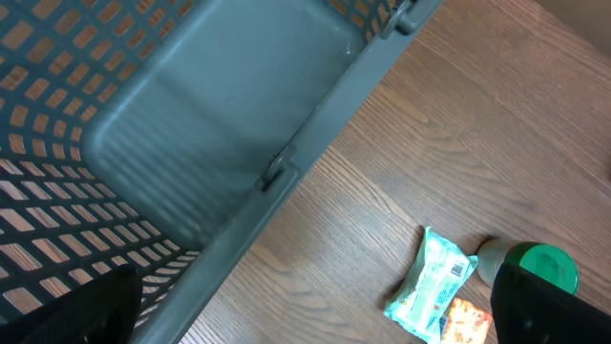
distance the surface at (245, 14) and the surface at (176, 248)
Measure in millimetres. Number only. 315
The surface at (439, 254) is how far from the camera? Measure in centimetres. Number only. 38.8
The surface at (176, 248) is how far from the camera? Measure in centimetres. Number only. 35.3
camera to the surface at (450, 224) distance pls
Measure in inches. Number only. 16.4
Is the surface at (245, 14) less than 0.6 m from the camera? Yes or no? yes
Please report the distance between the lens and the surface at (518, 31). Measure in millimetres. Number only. 456
